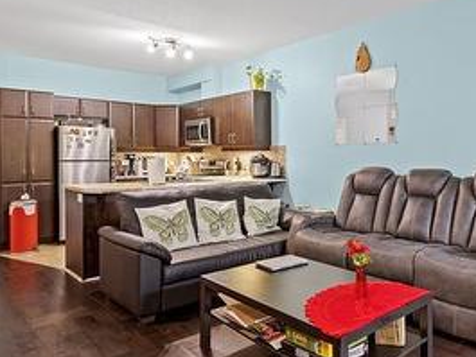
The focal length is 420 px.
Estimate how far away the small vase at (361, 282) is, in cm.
232.6
